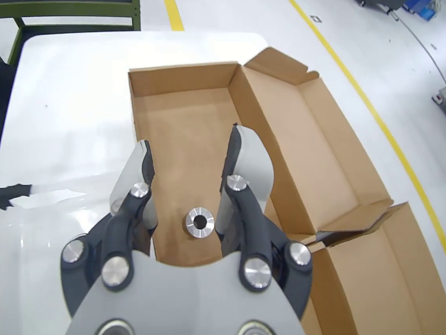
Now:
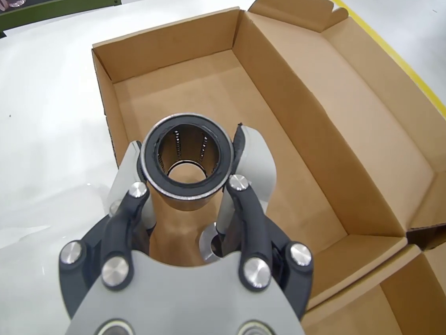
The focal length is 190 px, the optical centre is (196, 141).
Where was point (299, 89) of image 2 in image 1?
[267, 129]
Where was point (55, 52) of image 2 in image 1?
[88, 60]
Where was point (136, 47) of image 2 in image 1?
[159, 76]
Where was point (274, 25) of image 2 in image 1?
[260, 78]
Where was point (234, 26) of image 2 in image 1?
[231, 73]
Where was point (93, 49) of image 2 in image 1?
[129, 72]
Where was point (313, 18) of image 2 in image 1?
[291, 75]
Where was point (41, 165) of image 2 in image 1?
[70, 150]
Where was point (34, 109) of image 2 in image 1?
[67, 104]
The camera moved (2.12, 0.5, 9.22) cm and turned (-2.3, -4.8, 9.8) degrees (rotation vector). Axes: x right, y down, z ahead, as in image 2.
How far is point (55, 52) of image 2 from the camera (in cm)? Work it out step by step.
Match in image 1: (88, 60)
Lens distortion: too large to triangulate
Estimated depth ≈ 32.2 cm
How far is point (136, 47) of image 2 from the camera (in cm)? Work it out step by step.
Match in image 1: (159, 76)
Lens distortion: small
With the camera's turn undone = (159, 76) rotated by (2.3, 4.8, -9.8) degrees = (164, 74)
Parallax in x = 164 - 136 = 28 px
Pixels from centre = 164 - 196 = -32 px
Depth = (focal length * move right - pixels from centre * move ahead) / parallax = (190 * 2.12 - (-32) * 9.22) / 28 = (402.8 - (-295.04)) / 28 = 697.84 / 28 = 24.9 cm
